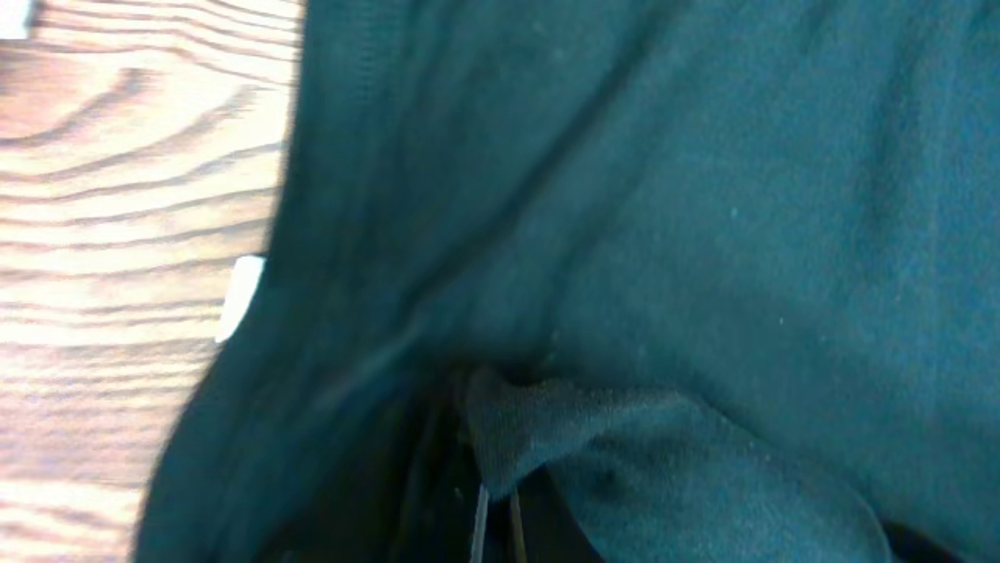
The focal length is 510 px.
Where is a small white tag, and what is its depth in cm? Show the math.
Location: (247, 268)
Endpoints: (224, 339), (253, 255)
Size in the image = sqrt((253 - 224)^2 + (339 - 255)^2) = 89 px
Physical size: about 2.7 cm
Distance from the camera = focal length * physical size / size in the image = 510 * 2.7 / 89 = 15.5 cm
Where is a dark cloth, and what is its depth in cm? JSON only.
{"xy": [636, 194], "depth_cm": 15.6}
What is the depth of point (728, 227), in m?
0.158
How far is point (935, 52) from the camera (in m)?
0.161
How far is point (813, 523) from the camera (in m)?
0.157
